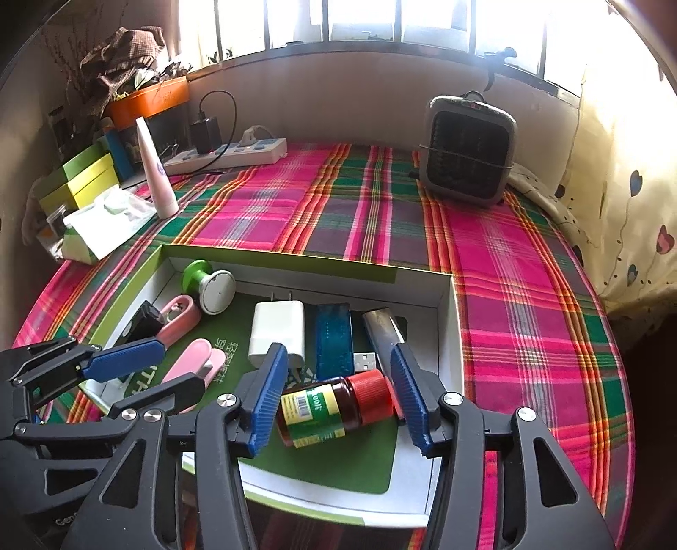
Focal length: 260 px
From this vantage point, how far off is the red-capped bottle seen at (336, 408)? approximately 10.9 centimeters
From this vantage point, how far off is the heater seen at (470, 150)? approximately 24.7 centimeters
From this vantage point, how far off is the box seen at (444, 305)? approximately 16.3 centimeters
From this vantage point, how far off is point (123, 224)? approximately 26.8 centimeters
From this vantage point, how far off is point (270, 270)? approximately 18.7 centimeters
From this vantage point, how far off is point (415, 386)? approximately 8.3 centimeters
